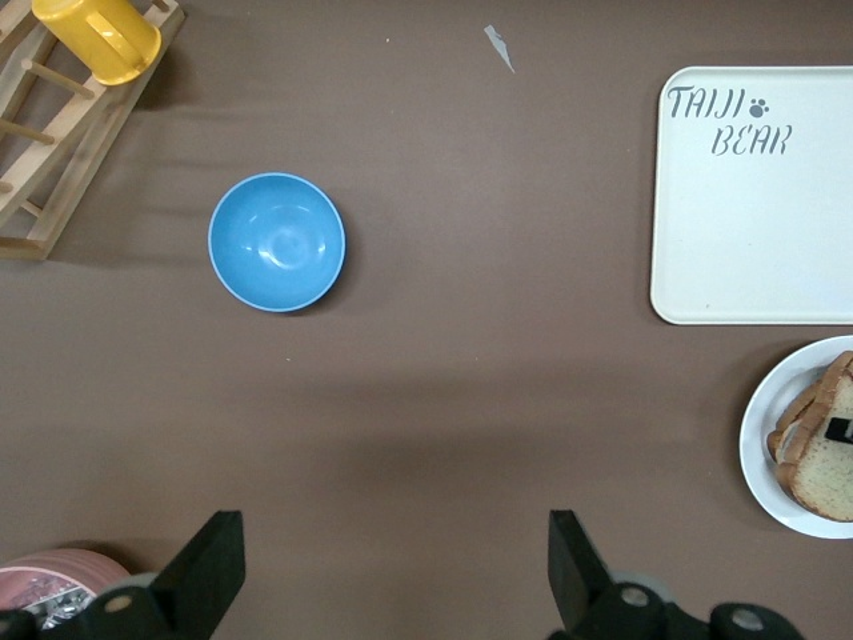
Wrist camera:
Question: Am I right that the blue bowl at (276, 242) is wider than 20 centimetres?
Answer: No.

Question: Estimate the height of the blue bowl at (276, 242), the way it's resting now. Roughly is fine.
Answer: 4 centimetres.

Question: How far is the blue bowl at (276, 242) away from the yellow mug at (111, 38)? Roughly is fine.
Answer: 22 centimetres.

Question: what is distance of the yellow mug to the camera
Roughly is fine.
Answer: 44 centimetres.

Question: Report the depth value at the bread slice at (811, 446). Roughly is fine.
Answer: 52 centimetres.

